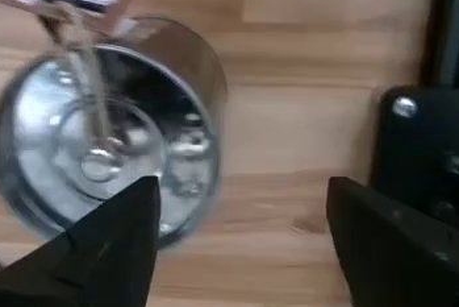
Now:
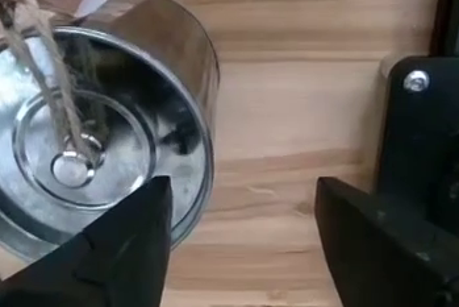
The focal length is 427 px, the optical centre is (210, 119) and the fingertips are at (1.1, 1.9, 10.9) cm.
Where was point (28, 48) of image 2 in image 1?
[70, 60]
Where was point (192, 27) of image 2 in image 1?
[206, 50]
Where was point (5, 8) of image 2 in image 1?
[54, 27]
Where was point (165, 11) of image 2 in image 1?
[183, 36]
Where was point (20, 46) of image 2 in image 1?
[64, 58]
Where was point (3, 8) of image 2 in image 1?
[52, 27]
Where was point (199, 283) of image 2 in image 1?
[199, 293]
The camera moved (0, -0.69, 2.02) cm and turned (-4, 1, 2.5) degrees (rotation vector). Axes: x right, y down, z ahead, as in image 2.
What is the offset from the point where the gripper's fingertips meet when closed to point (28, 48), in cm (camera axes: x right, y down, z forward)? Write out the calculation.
In image 1: (70, 60)
Lens distortion: small
With the camera's turn undone = (70, 60) rotated by (4, -1, -2.5) degrees = (57, 35)
Parallax in x = 57 − 28 = 29 px
Pixels from centre = 57 − 210 = -153 px
Depth = (focal length × move right − pixels from centre × move ahead) / parallax = (427 × 0 − (-153) × 2.02) / 29 = (0 − (-309.06)) / 29 = 309.06 / 29 = 10.7 cm
Right of the camera = (x − centre x) × depth / focal length = (28 − 210) × 10.7 / 427 = -4.6 cm
Down from the camera = (y − centre y) × depth / focal length = (48 − 119) × 10.7 / 427 = -1.8 cm
From the fingertips = (right, down, depth) − fingertips = (-4.6, -1.8, 10.7) − (1.1, 1.9, 10.9) = (-5.7, -3.7, -0.2) cm
Between the fingers? no
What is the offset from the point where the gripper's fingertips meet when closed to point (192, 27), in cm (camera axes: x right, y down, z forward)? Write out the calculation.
In image 1: (206, 50)
Lens distortion: small
With the camera's turn undone = (206, 50) rotated by (4, -1, -2.5) degrees = (195, 19)
Parallax in y = 19 − 27 = -8 px, too small to triangulate
Depth ≈ 17.2 cm
Right of the camera = (x − centre x) × depth / focal length = (192 − 210) × 17.2 / 427 = -0.7 cm
Down from the camera = (y − centre y) × depth / focal length = (27 − 119) × 17.2 / 427 = -3.7 cm
From the fingertips = (right, down, depth) − fingertips = (-0.7, -3.7, 17.2) − (1.1, 1.9, 10.9) = (-1.8, -5.6, 6.3) cm
Between the fingers? no
